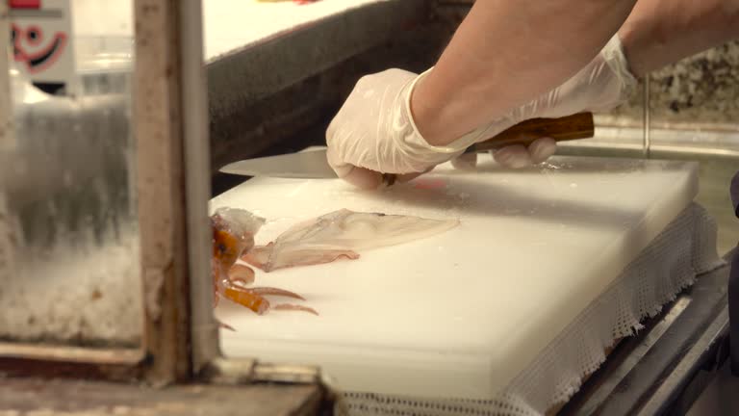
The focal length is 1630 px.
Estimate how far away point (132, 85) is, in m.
0.880
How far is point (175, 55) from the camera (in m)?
0.877
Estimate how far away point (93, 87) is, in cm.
89.0
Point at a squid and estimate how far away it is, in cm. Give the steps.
Pixel: (340, 238)
Opposite edges: (242, 257), (457, 221)
Span in pixels = sqrt((457 - 242)^2 + (257 - 221)^2) = 218 px
Actual span ≈ 17.8 cm
Depth = focal length * actual span / span in pixels = 1630 * 17.8 / 218 = 133.1 cm
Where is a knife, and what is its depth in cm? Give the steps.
Pixel: (502, 139)
Opposite edges: (222, 170), (592, 124)
Span in pixels = sqrt((592 - 222)^2 + (170 - 124)^2) = 373 px
Actual span ≈ 35.1 cm
Depth = focal length * actual span / span in pixels = 1630 * 35.1 / 373 = 153.4 cm
